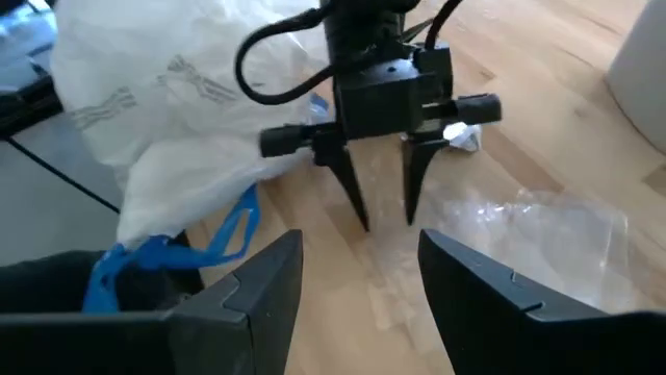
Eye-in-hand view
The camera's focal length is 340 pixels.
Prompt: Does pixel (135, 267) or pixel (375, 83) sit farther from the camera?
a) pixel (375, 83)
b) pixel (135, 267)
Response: b

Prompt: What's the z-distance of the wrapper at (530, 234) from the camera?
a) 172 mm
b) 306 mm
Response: b

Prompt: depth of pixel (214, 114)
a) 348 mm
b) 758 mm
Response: a

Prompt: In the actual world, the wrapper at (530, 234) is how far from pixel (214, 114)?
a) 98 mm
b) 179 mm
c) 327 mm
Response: c

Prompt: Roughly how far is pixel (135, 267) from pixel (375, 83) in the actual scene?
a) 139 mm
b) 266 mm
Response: b

